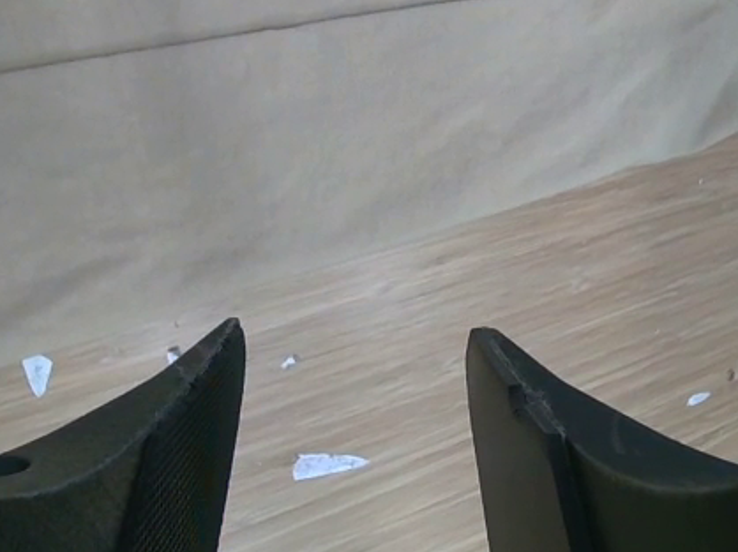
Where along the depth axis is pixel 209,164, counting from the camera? 24.9 cm.
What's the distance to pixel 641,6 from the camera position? 30.5 cm.
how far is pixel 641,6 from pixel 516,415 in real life 26.8 cm.
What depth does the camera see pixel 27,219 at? 23.0 cm.
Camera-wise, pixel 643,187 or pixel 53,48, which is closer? Pixel 53,48.
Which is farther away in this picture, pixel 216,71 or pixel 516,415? Pixel 216,71.
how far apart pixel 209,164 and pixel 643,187 21.2 cm.
